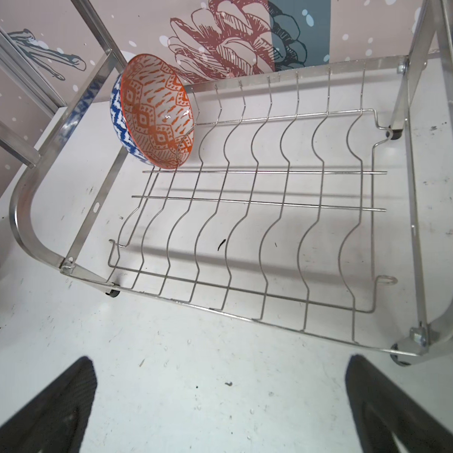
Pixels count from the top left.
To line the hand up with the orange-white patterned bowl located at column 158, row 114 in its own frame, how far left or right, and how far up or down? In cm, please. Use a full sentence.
In the tool frame, pointing the fingers straight at the orange-white patterned bowl located at column 158, row 114 calls for a shift of 7.9 centimetres left and 5.6 centimetres up.

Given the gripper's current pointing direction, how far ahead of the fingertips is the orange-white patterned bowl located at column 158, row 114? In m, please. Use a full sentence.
The axial distance from the jaws to the orange-white patterned bowl located at column 158, row 114 is 0.301 metres.

